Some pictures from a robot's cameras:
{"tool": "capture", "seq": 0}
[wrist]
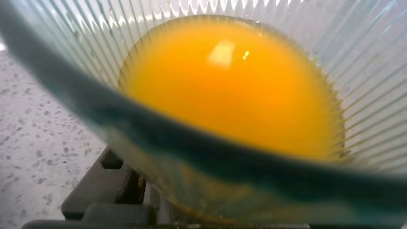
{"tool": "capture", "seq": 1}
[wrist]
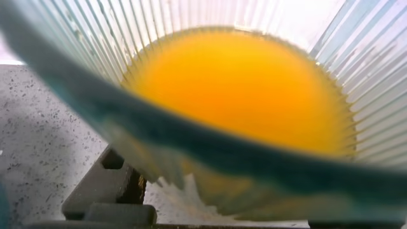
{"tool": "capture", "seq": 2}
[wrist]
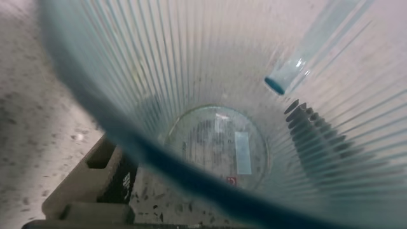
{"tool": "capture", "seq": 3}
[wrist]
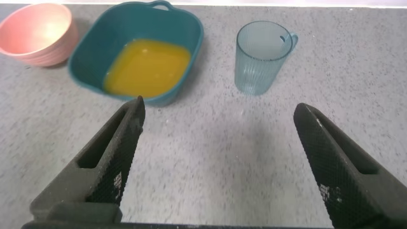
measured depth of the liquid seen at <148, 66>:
0.440m
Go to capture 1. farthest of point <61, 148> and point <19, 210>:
Point <61, 148>
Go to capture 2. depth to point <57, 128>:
0.128m
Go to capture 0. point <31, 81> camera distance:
0.144m
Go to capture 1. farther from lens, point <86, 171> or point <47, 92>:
Point <47, 92>
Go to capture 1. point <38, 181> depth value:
0.188m
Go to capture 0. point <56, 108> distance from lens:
0.136m
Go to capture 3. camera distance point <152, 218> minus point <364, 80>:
-0.090m
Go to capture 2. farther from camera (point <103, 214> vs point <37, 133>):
Point <37, 133>
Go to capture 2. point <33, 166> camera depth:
0.116m
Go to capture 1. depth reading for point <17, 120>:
0.216m
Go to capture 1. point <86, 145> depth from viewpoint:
0.213m
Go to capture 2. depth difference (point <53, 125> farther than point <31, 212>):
0.023m
